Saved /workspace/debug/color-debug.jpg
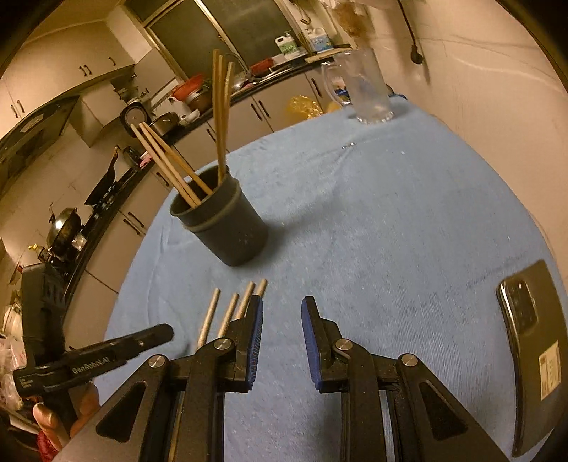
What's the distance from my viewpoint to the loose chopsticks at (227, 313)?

Maybe 0.223 metres.

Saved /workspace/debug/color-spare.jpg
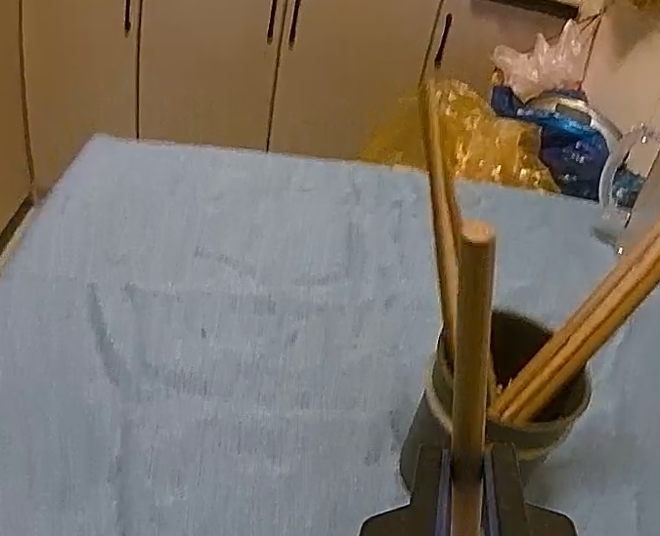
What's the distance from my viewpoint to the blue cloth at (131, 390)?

Approximately 0.360 metres.

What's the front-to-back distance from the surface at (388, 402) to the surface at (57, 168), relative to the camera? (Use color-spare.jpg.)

1.243 metres more distance.

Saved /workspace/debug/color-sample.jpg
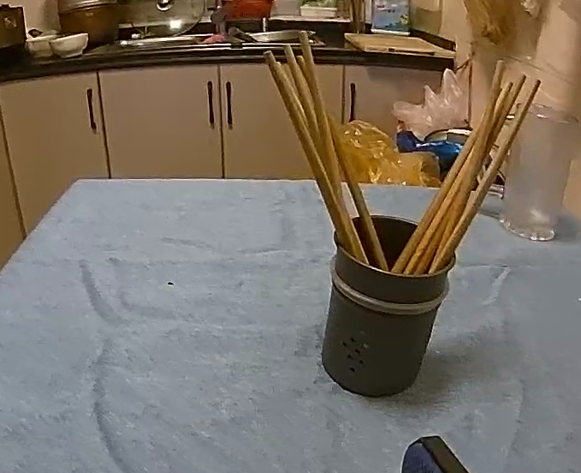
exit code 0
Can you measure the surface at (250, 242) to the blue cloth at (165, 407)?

Straight line: 0.241 metres.

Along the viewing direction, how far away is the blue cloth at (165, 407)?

0.324 metres, roughly.

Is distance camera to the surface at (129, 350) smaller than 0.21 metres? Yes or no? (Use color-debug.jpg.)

yes

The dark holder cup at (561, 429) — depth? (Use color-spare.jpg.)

Somewhere near 0.259 metres.

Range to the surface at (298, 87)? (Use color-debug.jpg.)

Estimated at 1.070 metres.

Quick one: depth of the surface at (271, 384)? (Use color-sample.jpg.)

Around 0.353 metres.

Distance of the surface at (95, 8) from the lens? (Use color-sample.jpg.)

I'd estimate 1.650 metres.

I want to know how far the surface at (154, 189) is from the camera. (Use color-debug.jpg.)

Somewhere near 1.188 metres.

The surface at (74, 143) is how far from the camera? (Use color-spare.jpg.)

Roughly 1.575 metres.

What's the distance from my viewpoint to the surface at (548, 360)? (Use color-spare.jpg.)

Around 0.278 metres.

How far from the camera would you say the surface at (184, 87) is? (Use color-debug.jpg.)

Maybe 1.288 metres.

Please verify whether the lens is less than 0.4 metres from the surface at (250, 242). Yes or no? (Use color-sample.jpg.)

no

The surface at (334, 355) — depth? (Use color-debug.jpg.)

I'd say 0.076 metres.

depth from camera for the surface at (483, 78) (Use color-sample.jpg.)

The depth is 1.273 metres.

